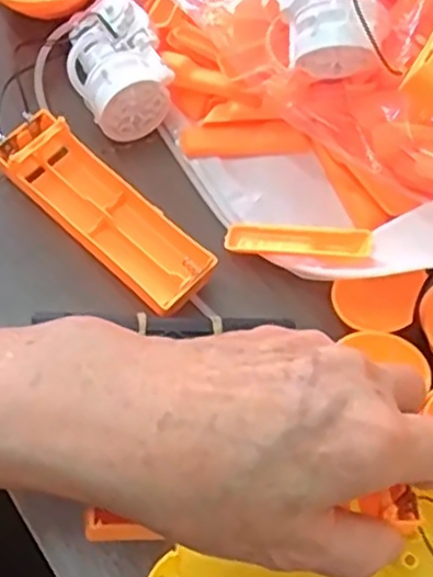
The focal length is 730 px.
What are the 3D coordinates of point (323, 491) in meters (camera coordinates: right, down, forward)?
(0.029, 0.054, 0.195)

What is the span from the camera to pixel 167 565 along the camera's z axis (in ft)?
0.894

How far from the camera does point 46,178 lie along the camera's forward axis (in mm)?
339

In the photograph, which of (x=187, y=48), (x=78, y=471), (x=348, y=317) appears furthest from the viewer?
(x=187, y=48)

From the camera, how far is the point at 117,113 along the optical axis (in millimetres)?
335

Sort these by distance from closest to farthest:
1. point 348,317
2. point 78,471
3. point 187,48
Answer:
point 78,471 → point 348,317 → point 187,48

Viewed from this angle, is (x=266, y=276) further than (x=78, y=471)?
Yes

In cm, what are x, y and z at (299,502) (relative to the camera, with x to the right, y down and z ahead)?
(2.2, 5.7, 19.3)

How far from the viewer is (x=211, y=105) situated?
356 millimetres

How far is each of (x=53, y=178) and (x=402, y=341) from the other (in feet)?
0.567

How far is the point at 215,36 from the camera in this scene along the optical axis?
1.094ft

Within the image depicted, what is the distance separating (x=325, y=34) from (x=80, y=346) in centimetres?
17.6

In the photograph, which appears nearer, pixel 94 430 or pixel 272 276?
pixel 94 430

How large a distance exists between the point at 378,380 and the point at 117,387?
0.075m

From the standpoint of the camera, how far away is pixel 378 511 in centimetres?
23.6

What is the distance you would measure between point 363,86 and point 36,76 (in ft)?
0.508

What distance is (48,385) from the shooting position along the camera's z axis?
197 mm

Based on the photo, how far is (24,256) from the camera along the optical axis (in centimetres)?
32.6

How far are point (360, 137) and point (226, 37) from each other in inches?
2.94

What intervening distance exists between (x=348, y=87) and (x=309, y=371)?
0.172 m

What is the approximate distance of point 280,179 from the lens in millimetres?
355

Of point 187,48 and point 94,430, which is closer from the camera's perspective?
point 94,430

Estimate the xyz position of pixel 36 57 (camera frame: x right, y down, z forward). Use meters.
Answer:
(-0.087, -0.112, 0.355)
